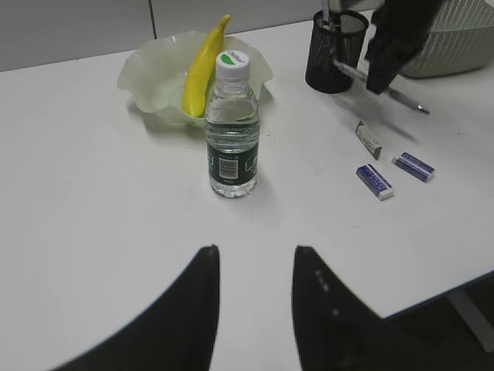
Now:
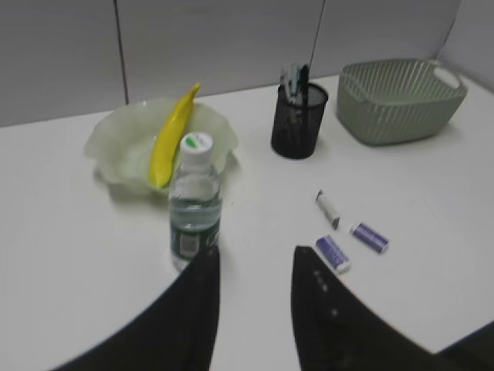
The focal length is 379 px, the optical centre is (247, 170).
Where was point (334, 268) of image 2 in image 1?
[377, 194]
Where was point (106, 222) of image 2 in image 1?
[143, 153]
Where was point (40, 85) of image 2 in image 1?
[70, 22]
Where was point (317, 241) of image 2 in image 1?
[358, 169]
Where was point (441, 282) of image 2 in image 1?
[490, 209]
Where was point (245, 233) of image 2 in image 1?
[283, 163]
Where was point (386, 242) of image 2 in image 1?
[432, 170]
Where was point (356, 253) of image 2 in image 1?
[400, 181]
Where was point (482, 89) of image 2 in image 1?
out of view
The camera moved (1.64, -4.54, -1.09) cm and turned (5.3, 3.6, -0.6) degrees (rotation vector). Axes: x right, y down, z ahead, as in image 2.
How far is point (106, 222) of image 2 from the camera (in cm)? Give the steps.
Match in image 1: (143, 153)
Lens distortion: small
Corrected for the turn = (143, 153) rotated by (-5.3, -3.6, 0.6) degrees = (117, 187)
Shift in y = 187 - 222 = -35 px
Pixels from centre = 187 - 170 = 17 px
Depth = (focal length * move down - pixels from centre * move ahead) / shift = (379 * (-4.54) - 17 * (-1.09)) / (-35) = (-1720.66 - (-18.53)) / (-35) = -1702.13 / (-35) = 48.6 cm
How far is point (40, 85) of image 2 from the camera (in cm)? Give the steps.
Match in image 1: (70, 22)
Lens distortion: small
Corrected for the turn = (70, 22) rotated by (-5.3, -3.6, 0.6) degrees = (48, 55)
Shift in y = 55 - 85 = -30 px
Pixels from centre = 55 - 170 = -115 px
Depth = (focal length * move down - pixels from centre * move ahead) / shift = (379 * (-4.54) - (-115) * (-1.09)) / (-30) = (-1720.66 - 125.35) / (-30) = -1846.01 / (-30) = 61.5 cm
